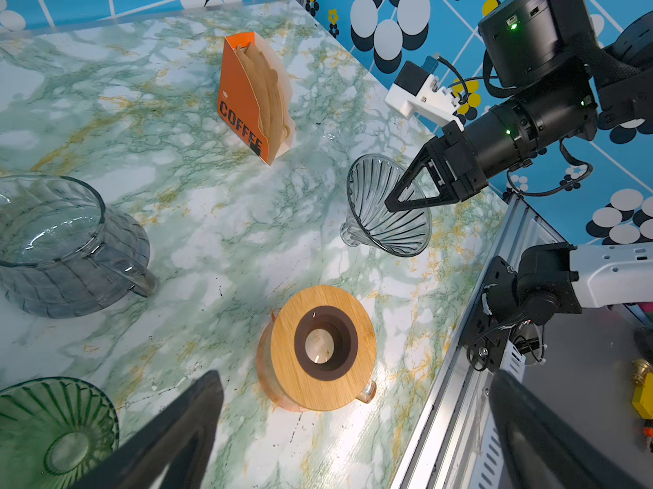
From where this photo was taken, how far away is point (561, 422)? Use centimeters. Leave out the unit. 7
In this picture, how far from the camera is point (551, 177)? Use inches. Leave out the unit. 22
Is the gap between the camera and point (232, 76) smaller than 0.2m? No
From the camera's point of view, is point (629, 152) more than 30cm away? Yes
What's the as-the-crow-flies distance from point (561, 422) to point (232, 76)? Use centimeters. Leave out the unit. 44
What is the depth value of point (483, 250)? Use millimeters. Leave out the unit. 509
